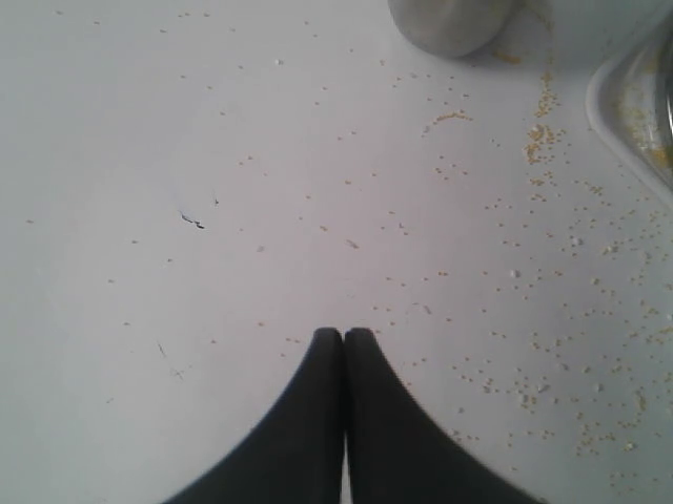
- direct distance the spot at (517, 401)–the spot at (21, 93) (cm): 32.2
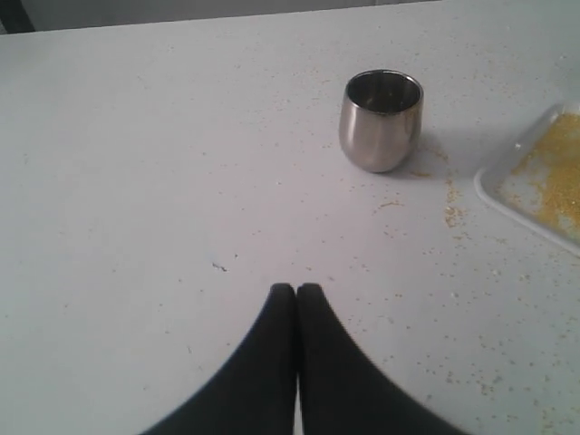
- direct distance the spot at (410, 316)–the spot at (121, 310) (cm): 21.4
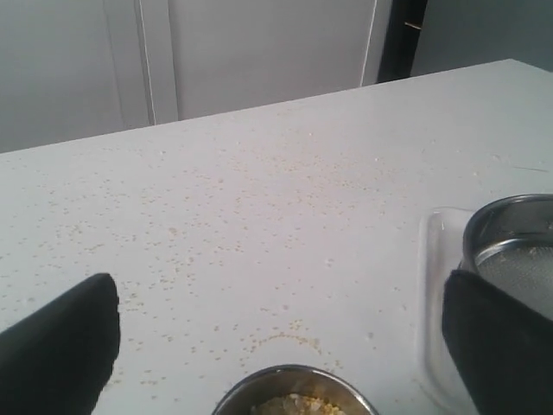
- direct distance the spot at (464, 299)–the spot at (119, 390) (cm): 20.6
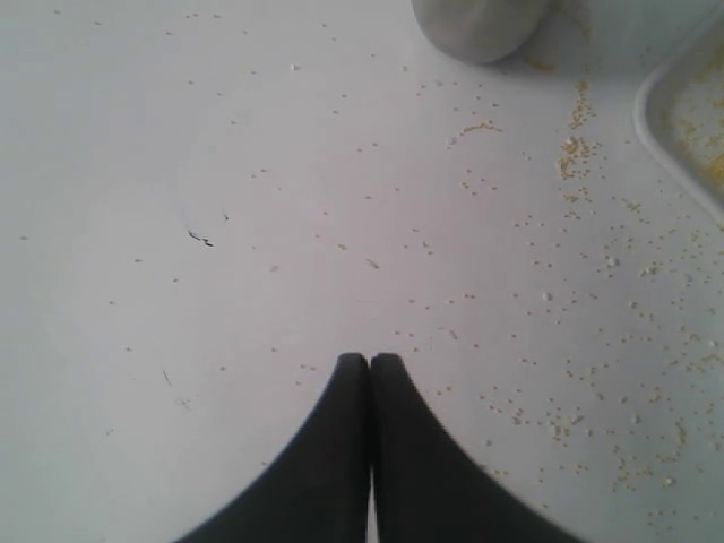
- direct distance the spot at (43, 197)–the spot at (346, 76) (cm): 16.9
